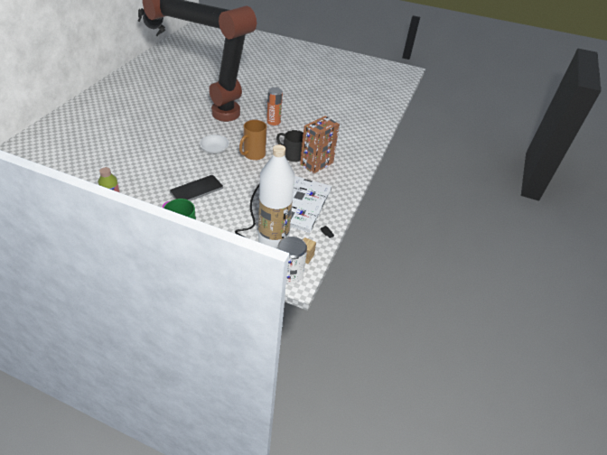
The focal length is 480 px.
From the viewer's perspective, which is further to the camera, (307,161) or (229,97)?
(229,97)

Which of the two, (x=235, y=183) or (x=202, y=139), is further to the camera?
(x=202, y=139)

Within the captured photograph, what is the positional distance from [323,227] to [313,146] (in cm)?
28.8

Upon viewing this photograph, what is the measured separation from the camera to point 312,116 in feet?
6.139

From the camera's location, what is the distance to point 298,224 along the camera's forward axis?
4.630 ft

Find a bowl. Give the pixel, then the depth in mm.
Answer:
[214, 143], 1684 mm

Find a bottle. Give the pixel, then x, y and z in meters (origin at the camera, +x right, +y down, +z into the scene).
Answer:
(275, 199), at (-0.070, -0.072, 1.219)

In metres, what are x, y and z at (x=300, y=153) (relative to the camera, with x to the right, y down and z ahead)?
(-0.011, -0.251, 1.634)

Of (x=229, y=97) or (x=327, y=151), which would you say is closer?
(x=327, y=151)

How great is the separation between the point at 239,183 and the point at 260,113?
43.7 cm

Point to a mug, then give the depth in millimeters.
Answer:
(254, 140), 1586 millimeters

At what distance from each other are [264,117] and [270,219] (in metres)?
0.697

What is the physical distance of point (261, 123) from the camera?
162.0 centimetres

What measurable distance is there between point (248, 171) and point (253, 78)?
63.9cm

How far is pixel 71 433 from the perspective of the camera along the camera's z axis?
1.719 metres

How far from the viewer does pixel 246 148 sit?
5.322 ft

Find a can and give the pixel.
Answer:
[274,106]

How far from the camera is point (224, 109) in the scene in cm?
178.4

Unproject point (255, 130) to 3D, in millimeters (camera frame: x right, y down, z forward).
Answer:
(-165, -332, 1646)

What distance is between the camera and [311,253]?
4.281ft

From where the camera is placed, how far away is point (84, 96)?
185.0 centimetres
